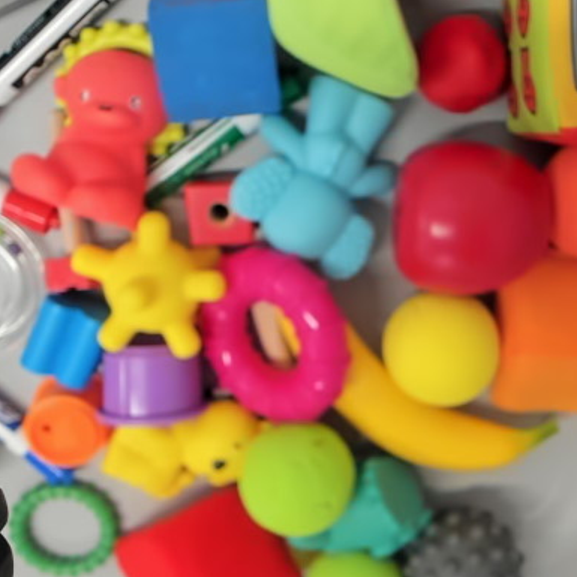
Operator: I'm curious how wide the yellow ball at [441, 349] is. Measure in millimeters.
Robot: approximately 59 millimeters
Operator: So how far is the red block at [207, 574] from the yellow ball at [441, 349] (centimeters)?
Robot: approximately 17.6 centimeters
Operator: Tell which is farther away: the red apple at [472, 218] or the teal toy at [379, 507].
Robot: the teal toy
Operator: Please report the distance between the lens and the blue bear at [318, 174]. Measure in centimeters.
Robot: approximately 36.9 centimeters
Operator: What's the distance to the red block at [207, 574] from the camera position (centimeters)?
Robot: approximately 41.1 centimeters
